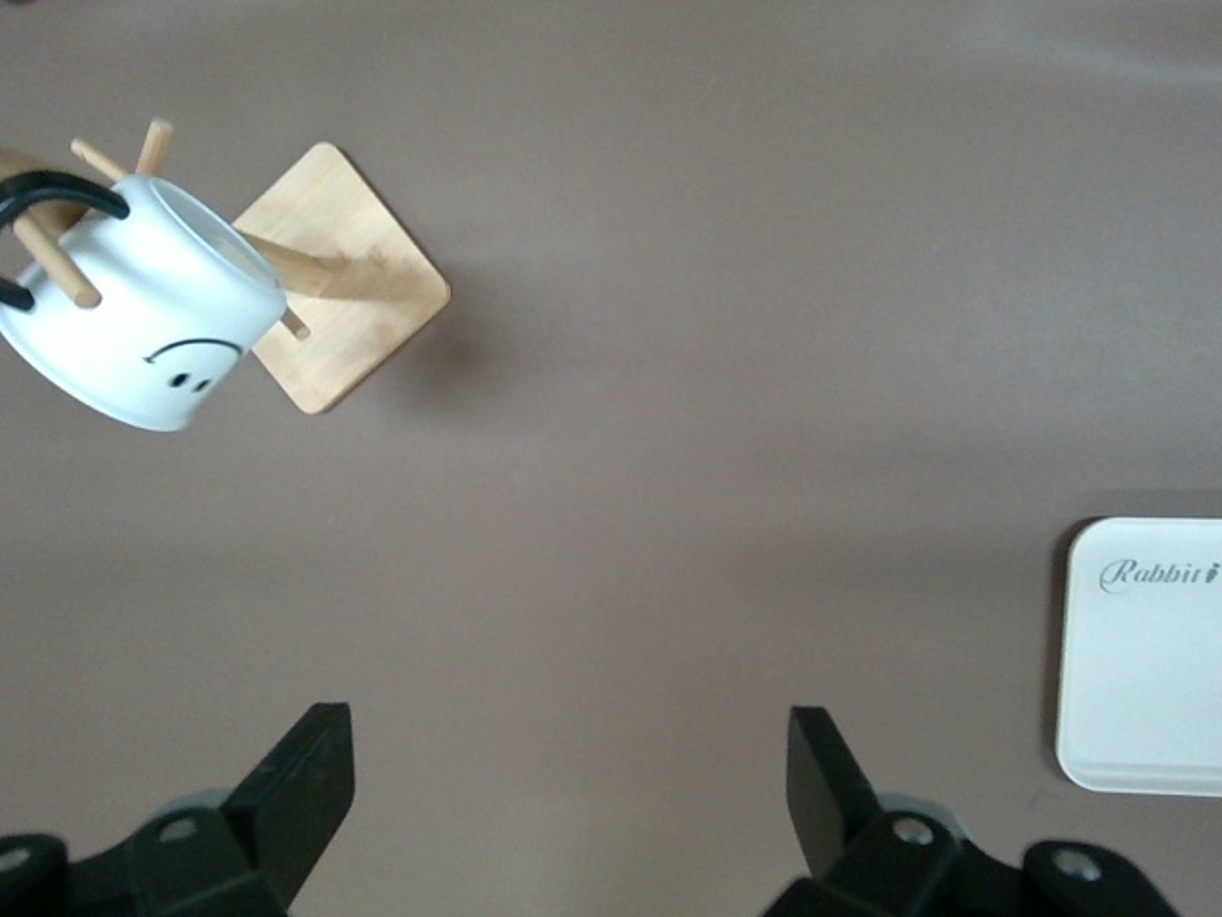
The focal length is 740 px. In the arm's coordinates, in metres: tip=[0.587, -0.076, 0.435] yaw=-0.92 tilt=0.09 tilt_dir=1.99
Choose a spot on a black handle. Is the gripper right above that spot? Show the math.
Black handle: at (35, 186)
Going straight down, the gripper lands at: (651, 505)
Gap right in the image ≈ -0.229 m
Gap up in the image ≈ 0.169 m
Image right, in the arm's axes = (cos(yaw), sin(yaw)) = (cos(-0.92), sin(-0.92)) = (0.606, -0.796)
Image up, in the arm's axes = (-sin(yaw), cos(yaw)) = (0.796, 0.606)
Move = gap right · image right + gap up · image up = -0.229 · (0.606, -0.796) + 0.169 · (0.796, 0.606) = (-0.004, 0.285) m
Goal = tip + move = (0.587, -0.076) + (-0.004, 0.285) = (0.583, 0.209) m
Length of the move = √((-0.004)² + 0.285²) = 0.285 m
Lined up (within 0.02 m)? 0.285 ≥ 0.02, so no
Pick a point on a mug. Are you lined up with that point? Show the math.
Mug: at (184, 285)
Going straight down, the gripper lands at: (651, 505)
Gap right in the image ≈ -0.181 m
Gap up in the image ≈ 0.132 m
Image right, in the arm's axes = (cos(yaw), sin(yaw)) = (cos(-0.92), sin(-0.92)) = (0.606, -0.796)
Image up, in the arm's axes = (-sin(yaw), cos(yaw)) = (0.796, 0.606)
Move = gap right · image right + gap up · image up = -0.181 · (0.606, -0.796) + 0.132 · (0.796, 0.606) = (-0.005, 0.224) m
Goal = tip + move = (0.587, -0.076) + (-0.005, 0.224) = (0.582, 0.148) m
Length of the move = √((-0.005)² + 0.224²) = 0.224 m
Lined up (within 0.02 m)? 0.224 ≥ 0.02, so no
